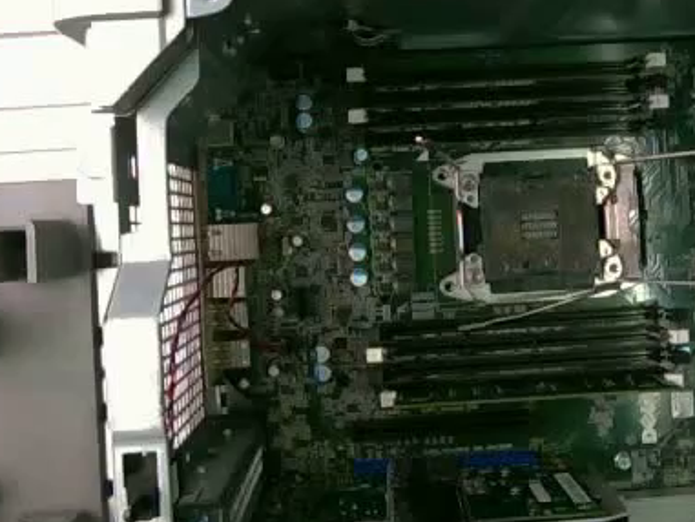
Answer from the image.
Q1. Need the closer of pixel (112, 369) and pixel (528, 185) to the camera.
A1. pixel (112, 369)

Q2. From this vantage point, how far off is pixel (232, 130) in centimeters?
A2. 36.0 cm

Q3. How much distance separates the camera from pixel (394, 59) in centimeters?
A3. 35.7 cm

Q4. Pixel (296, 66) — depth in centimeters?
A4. 35.9 cm

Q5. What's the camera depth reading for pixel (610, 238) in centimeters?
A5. 35.5 cm

